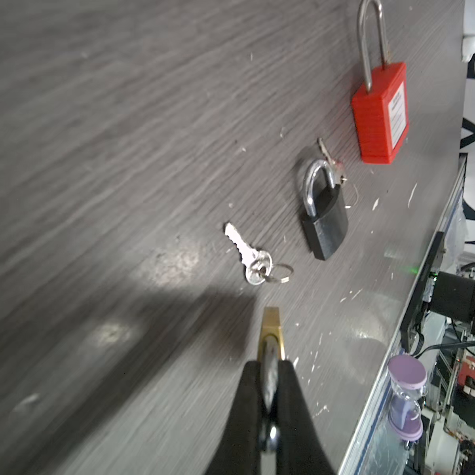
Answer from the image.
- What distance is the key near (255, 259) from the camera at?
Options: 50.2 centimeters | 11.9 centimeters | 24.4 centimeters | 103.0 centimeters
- 11.9 centimeters
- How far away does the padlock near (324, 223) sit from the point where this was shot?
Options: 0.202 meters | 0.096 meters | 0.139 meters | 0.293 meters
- 0.139 meters
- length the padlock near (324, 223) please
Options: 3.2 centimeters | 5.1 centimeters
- 5.1 centimeters
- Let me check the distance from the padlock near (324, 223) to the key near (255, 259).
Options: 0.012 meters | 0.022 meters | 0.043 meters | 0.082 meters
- 0.043 meters
